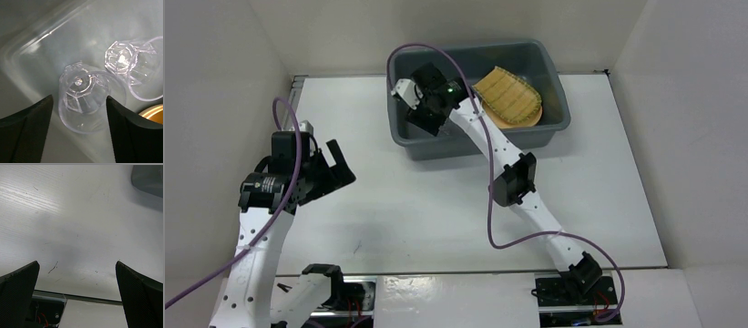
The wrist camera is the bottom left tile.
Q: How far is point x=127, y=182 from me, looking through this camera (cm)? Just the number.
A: 34.7
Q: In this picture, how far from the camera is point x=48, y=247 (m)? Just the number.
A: 0.333
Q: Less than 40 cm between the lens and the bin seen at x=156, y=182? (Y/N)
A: Y
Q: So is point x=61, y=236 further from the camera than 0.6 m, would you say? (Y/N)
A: N
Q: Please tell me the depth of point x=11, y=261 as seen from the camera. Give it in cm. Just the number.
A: 31.8
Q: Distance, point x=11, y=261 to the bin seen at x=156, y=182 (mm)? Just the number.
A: 368
